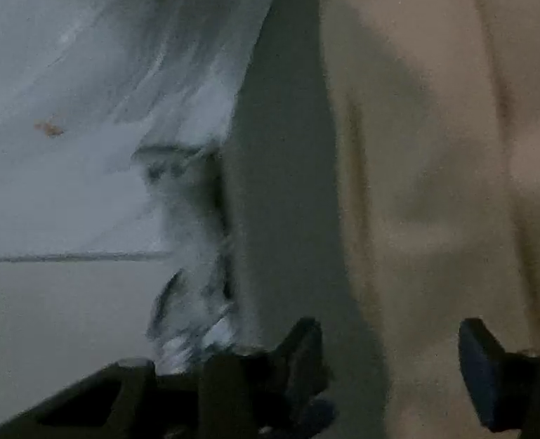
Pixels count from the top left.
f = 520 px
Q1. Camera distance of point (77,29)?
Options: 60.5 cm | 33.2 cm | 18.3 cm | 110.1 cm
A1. 60.5 cm

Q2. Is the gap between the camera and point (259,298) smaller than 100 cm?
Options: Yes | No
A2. Yes

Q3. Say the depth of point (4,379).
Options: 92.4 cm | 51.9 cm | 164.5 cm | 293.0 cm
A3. 92.4 cm

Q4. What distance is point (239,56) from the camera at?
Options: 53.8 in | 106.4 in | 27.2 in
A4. 27.2 in

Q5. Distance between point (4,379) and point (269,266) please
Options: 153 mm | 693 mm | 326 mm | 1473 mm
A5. 693 mm

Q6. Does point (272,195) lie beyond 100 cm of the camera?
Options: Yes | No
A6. No

